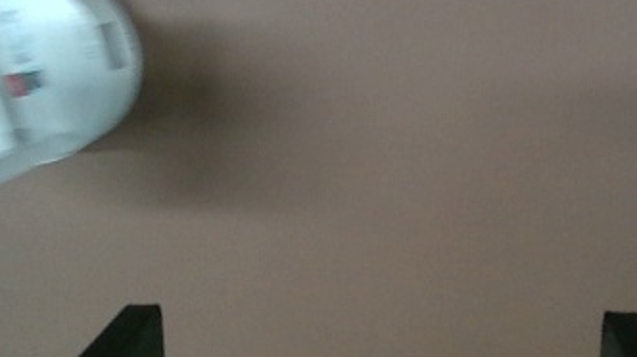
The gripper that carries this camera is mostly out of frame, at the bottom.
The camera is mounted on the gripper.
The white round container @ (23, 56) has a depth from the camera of 42.8 cm.
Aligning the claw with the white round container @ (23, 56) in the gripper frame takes 22.5 cm left and 4.9 cm up.
